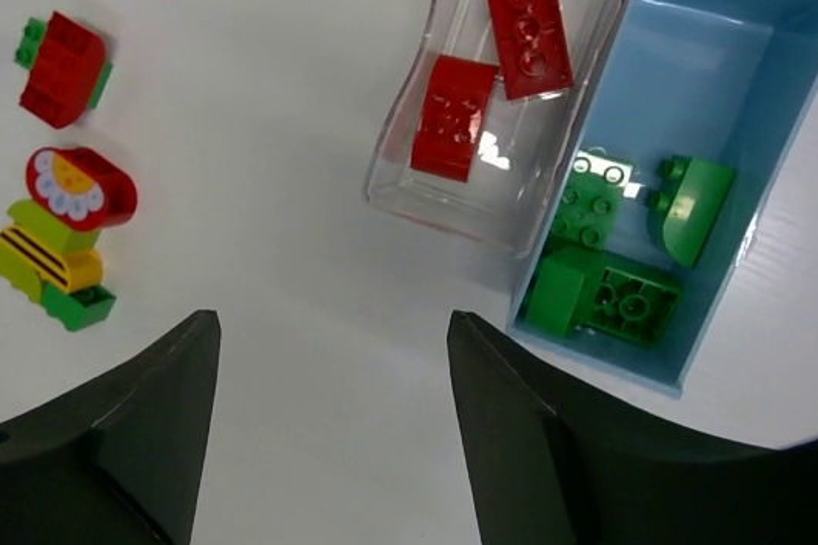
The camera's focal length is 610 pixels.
[request] In the image, going from the green lego brick near (687, 205) to the light blue bin near (718, 56), is the direction up or down?
[reply] up
[request] If the camera stays put, does the green lego brick near (687, 205) need to go right or left to end up horizontally centred?
[reply] left
